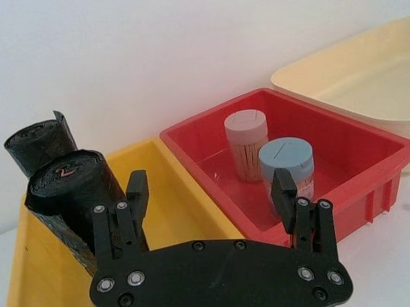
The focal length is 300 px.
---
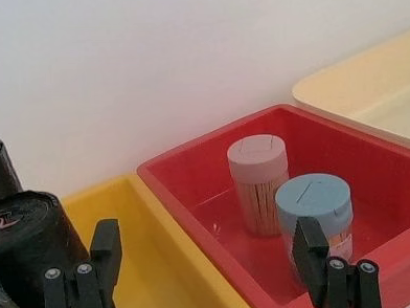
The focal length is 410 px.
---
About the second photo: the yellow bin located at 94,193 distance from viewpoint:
402 mm
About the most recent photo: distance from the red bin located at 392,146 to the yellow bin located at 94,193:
276 mm
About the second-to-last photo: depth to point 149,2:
399 mm
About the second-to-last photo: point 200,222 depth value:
324 mm
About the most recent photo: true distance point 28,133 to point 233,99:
241 mm
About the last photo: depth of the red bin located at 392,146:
348 mm
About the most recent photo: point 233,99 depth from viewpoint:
519 mm
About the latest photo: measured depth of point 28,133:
415 mm
